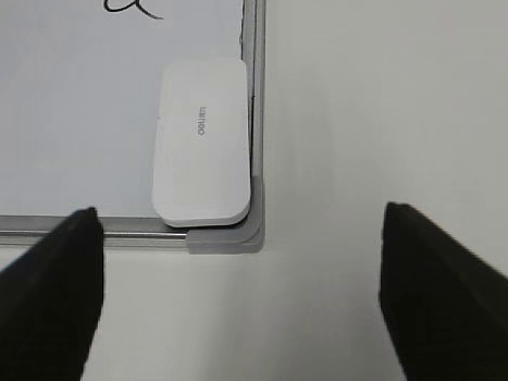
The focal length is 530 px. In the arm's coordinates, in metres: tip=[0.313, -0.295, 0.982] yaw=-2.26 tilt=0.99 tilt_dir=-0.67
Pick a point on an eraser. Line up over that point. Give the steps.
Eraser: at (205, 139)
Where the gripper would land: (243, 378)
Gap right in the image ~ -0.023 m
Gap up in the image ~ 0.136 m
Image right, in the arm's axes = (cos(yaw), sin(yaw)) = (cos(-2.26), sin(-2.26)) = (-0.636, -0.772)
Image up, in the arm's axes = (-sin(yaw), cos(yaw)) = (0.772, -0.636)
Move = gap right * image right + gap up * image up = -0.023 * (-0.636, -0.772) + 0.136 * (0.772, -0.636) = (0.120, -0.069) m
Target = tip + move = (0.313, -0.295) + (0.120, -0.069) = (0.433, -0.364) m
Distance to move = sqrt(0.120**2 + (-0.069)**2) = 0.138 m
Lined up before moving (within 0.02 m)? 0.138 >= 0.02, so no
